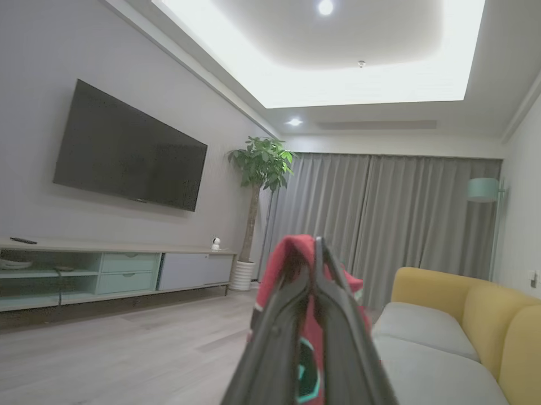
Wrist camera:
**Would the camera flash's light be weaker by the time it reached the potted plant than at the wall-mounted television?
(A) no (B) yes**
B

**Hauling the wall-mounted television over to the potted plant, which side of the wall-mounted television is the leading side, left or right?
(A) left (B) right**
B

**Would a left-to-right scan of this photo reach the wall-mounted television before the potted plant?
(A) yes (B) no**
A

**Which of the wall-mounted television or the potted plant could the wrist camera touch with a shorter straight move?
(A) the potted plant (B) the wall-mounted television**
B

